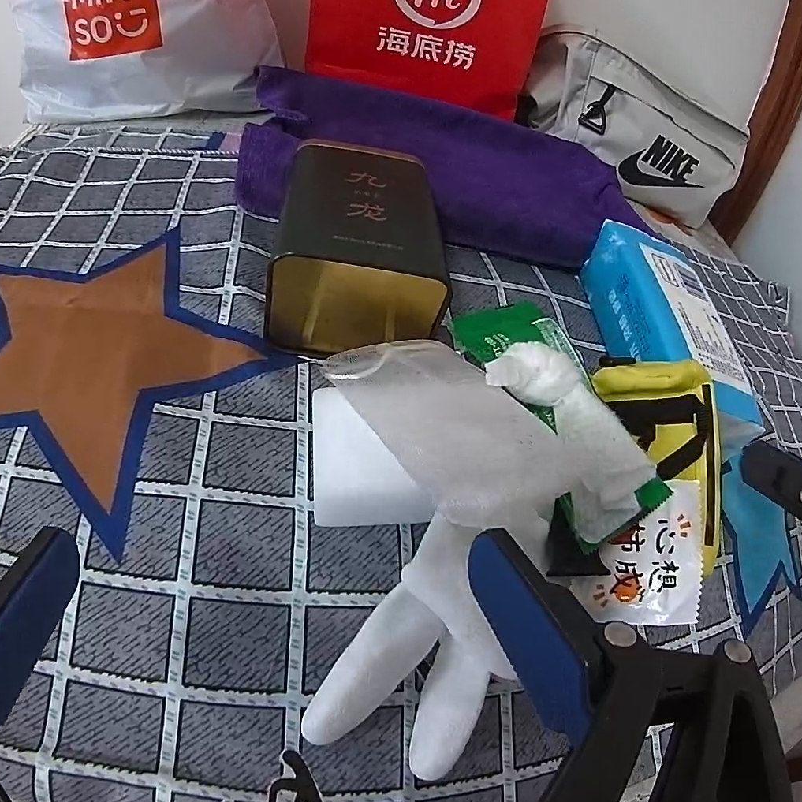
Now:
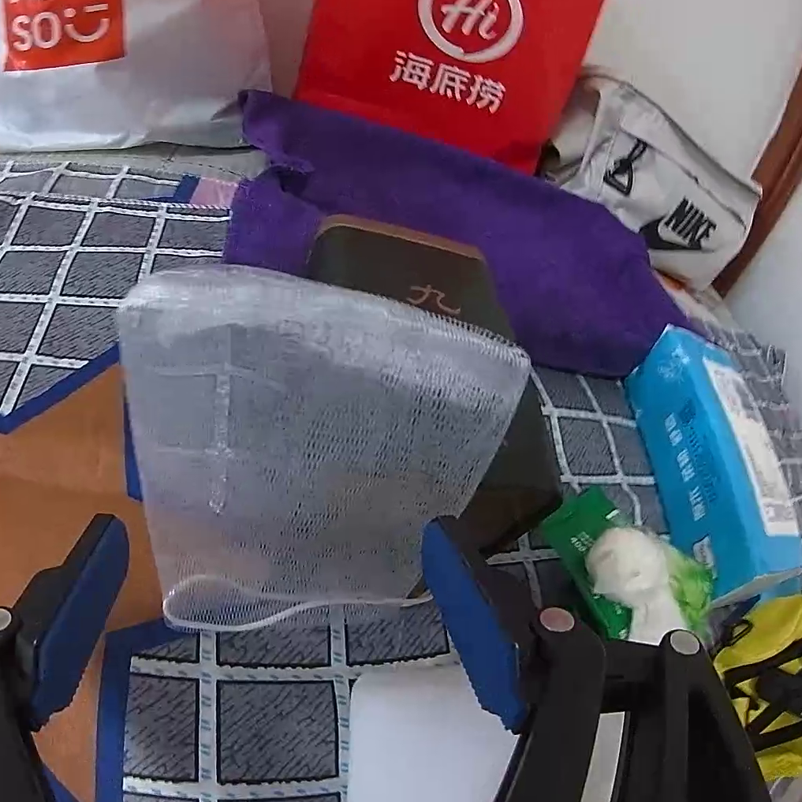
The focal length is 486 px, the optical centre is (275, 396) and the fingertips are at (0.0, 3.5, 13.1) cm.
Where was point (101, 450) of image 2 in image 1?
[148, 290]
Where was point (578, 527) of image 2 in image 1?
[494, 330]
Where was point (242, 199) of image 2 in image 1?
[247, 136]
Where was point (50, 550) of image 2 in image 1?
[110, 346]
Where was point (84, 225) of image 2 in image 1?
[139, 167]
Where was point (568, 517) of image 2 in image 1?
[485, 330]
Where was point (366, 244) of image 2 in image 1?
[328, 156]
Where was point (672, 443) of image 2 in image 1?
[614, 312]
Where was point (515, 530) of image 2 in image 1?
[433, 331]
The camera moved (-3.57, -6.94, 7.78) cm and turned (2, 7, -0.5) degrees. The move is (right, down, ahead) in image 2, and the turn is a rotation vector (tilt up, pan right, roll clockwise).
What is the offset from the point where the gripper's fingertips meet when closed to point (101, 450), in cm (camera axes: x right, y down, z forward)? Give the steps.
Same point in image 1: (148, 290)
Lens distortion: small
Corrected for the turn = (148, 290) rotated by (-2, -7, 0.5) degrees = (84, 302)
Disparity in y = 302 - 450 = -148 px
Pixels from centre = 302 - 396 = -94 px
Depth = (focal length * move down - pixels from centre * move ahead) / disparity = (486 * (-6.94) - (-94) * 7.78) / (-148) = (-3372.84 - (-731.32)) / (-148) = -2641.52 / (-148) = 17.8 cm
Right of the camera: about -6.7 cm
Down from the camera: about 2.1 cm
Offset = (right, down, depth) - fingertips = (-6.7, 2.1, 17.8) - (0.0, 3.5, 13.1) = (-6.7, -1.4, 4.7) cm
Between the fingers? no
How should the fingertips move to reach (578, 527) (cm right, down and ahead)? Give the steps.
Same point in image 1: (494, 330)
Lens distortion: too large to triangulate
Estimated depth: about 15.4 cm
Right of the camera: about 11.5 cm
Down from the camera: about 5.0 cm
Offset = (right, down, depth) - fingertips = (11.5, 5.0, 15.4) - (0.0, 3.5, 13.1) = (11.5, 1.5, 2.3) cm
Between the fingers? no
